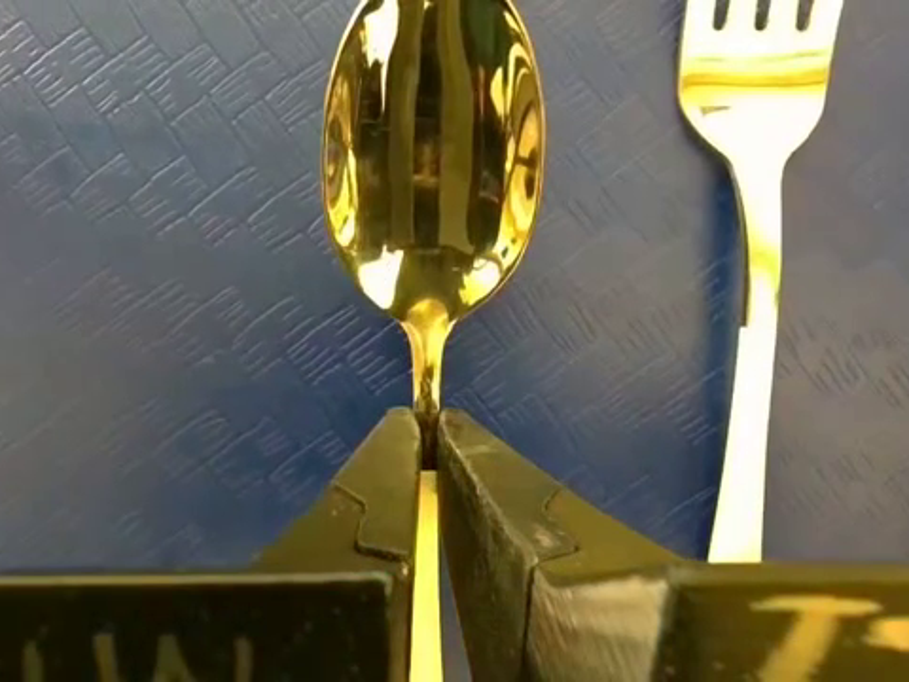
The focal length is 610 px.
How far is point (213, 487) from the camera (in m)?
0.125
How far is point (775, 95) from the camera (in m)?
0.112
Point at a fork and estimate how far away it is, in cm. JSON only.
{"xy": [752, 57], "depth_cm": 11.1}
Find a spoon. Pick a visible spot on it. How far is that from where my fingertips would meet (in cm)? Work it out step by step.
Where the fingertips would meet: at (443, 446), depth ≈ 10.9 cm
Spoon: at (432, 144), depth ≈ 10.1 cm
Ahead = object depth − fingertip depth = 10.1 − 10.9 = -0.8 cm
Right of the fingertips ≈ -0.2 cm
Down from the fingertips ≈ -5.1 cm
Distance = √(ahead² + right² + down²) = √((-0.8)² + (-0.2)² + (-5.1)²) = 5.2 cm
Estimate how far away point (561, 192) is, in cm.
11.7
